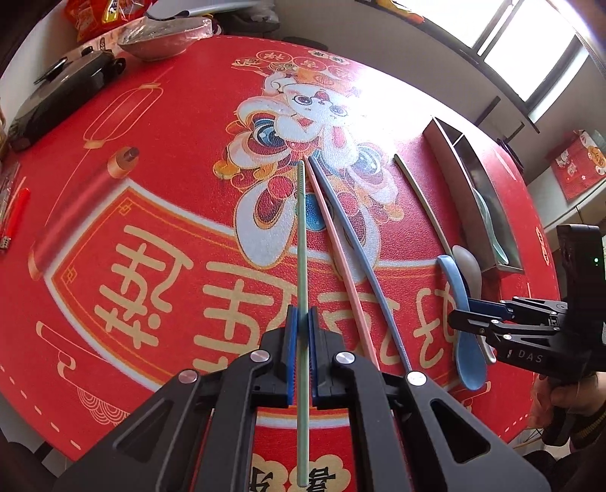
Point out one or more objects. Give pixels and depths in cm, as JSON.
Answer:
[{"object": "red table mat", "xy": [171, 235], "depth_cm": 16.4}, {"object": "pale green chopstick", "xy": [302, 242], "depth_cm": 14.7}]

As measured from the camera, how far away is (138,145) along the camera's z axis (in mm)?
189

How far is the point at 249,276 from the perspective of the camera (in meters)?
0.17

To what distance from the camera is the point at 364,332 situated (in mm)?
169

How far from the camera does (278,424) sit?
0.422ft

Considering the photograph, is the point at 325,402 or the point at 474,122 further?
the point at 474,122

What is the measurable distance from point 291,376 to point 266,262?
0.358ft

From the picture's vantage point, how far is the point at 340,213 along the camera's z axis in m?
0.20

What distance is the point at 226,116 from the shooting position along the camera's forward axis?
0.23 m

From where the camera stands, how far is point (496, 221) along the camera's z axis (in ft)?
0.86

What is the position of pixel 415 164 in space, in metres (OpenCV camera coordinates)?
(0.160, -0.122, 0.281)

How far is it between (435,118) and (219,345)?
0.45 metres

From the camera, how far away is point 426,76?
2.930ft

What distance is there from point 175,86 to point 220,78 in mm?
71

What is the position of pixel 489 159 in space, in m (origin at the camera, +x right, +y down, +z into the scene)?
(0.478, -0.234, 0.414)

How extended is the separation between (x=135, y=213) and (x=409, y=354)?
0.870ft

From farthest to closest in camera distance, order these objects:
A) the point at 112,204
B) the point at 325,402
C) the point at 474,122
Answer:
the point at 474,122
the point at 112,204
the point at 325,402

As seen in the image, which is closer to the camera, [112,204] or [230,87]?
[112,204]
